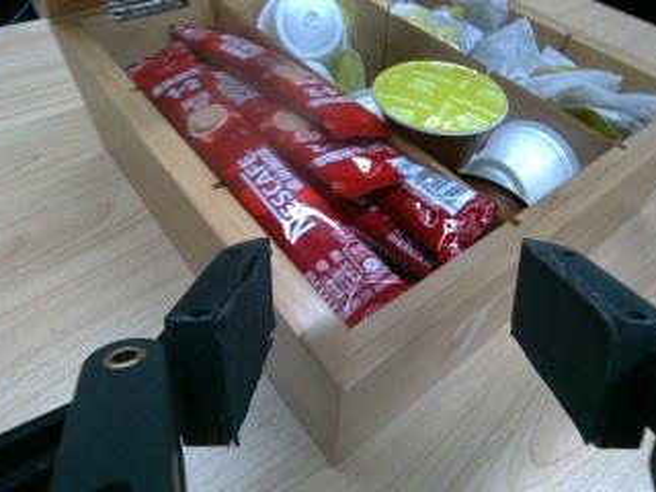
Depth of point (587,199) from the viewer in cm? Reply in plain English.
15.2 cm, roughly.
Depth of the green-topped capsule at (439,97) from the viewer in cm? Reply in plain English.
16.9 cm, roughly.
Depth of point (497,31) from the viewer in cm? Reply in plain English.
25.4 cm, roughly.
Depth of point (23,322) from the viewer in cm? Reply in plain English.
19.9 cm, roughly.
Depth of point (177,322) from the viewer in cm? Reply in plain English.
6.5 cm, roughly.
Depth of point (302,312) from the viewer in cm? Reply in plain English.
11.9 cm, roughly.
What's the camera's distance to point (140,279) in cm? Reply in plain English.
21.5 cm or so.
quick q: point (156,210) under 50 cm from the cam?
Yes
